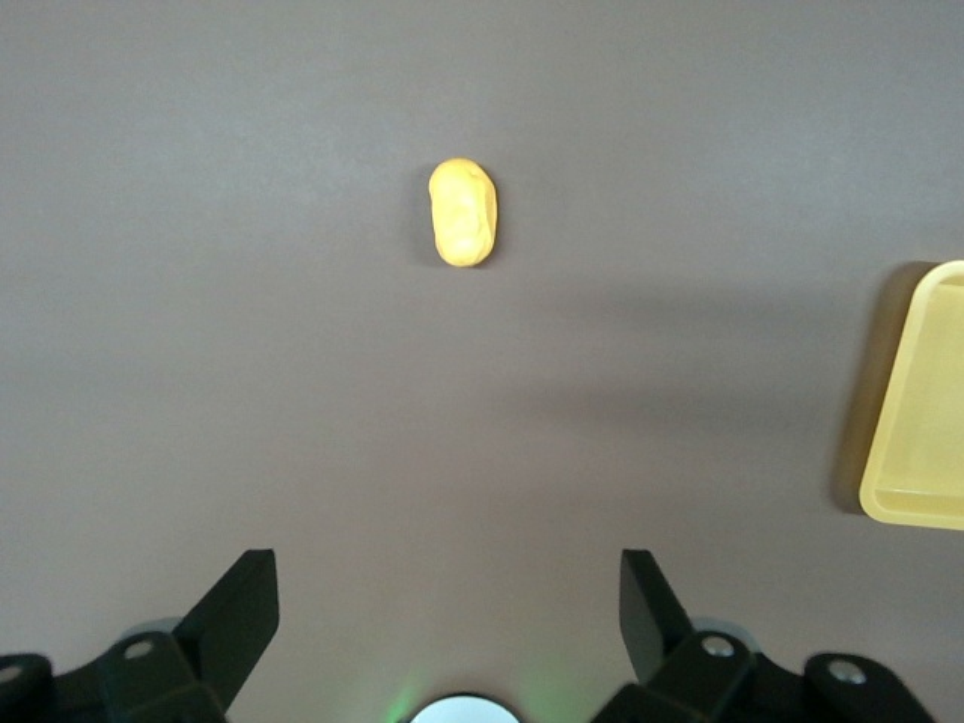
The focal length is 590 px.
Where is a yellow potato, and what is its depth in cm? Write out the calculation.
Pixel: (460, 187)
Edges: (457, 158), (471, 264)
Span in the image = sqrt((471 - 457)^2 + (264 - 158)^2) = 107 px
Actual span ≈ 8.9 cm
Distance = focal length * actual span / span in the image = 590 * 8.9 / 107 = 49.1 cm
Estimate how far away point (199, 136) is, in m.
0.533
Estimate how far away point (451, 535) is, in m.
0.620
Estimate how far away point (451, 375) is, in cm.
57.9
